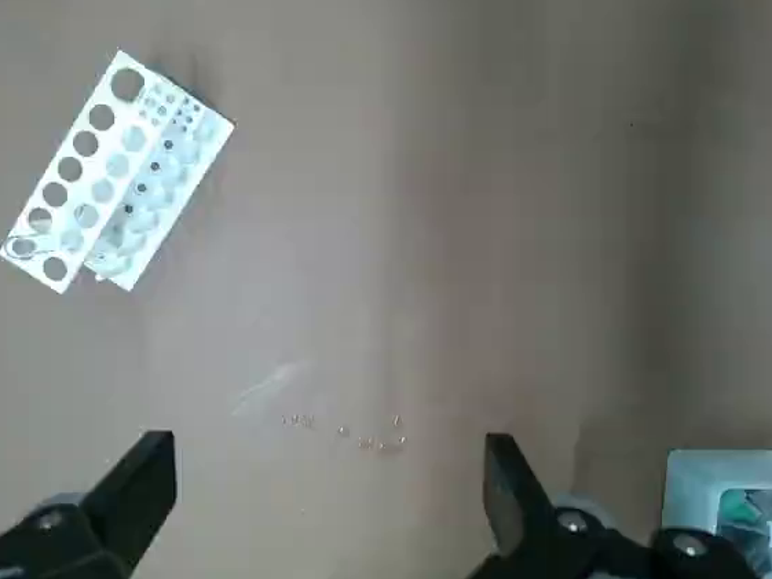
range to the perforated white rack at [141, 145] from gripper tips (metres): 0.406
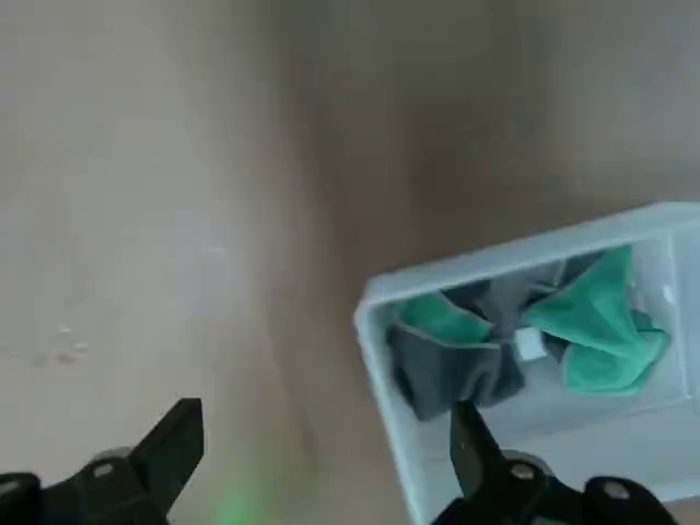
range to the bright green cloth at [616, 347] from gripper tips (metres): 0.322
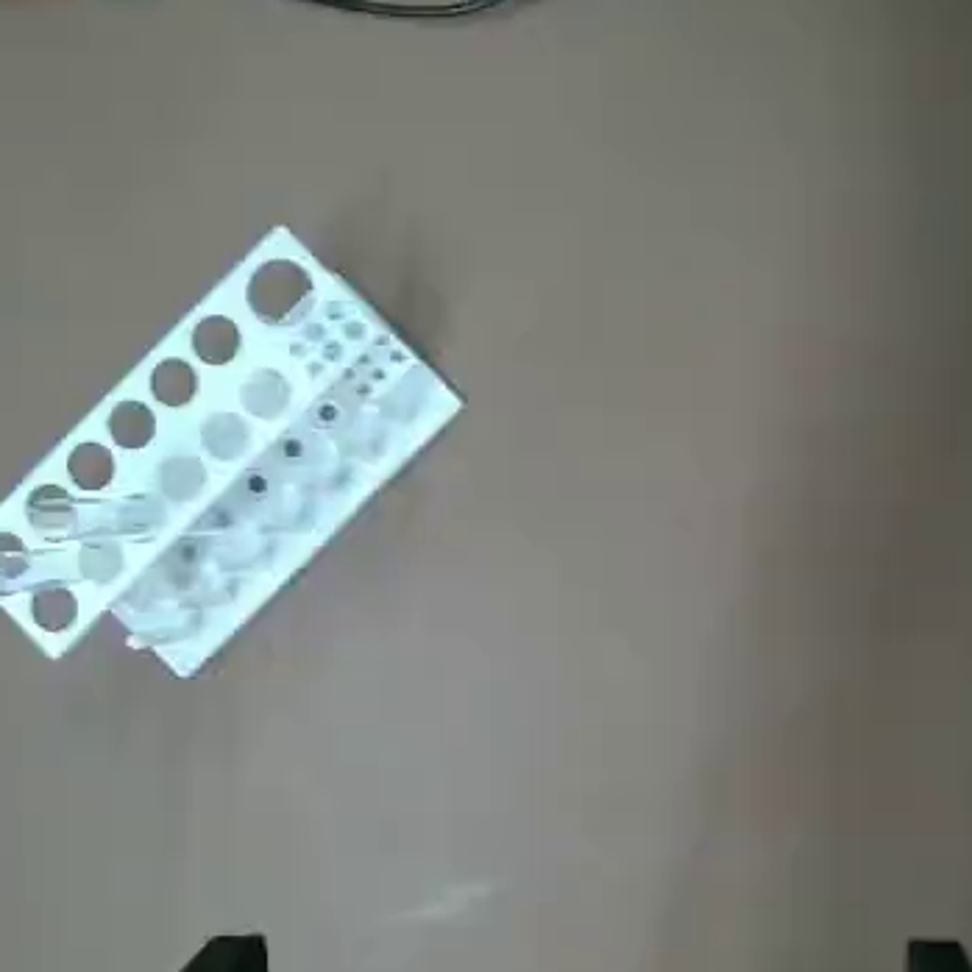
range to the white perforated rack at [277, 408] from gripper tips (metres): 0.403
